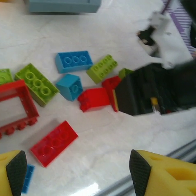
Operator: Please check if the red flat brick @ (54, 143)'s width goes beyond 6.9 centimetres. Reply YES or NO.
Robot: NO
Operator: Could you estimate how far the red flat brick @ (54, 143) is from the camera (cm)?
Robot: 22.1
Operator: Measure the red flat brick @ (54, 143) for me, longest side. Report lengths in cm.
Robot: 6.4
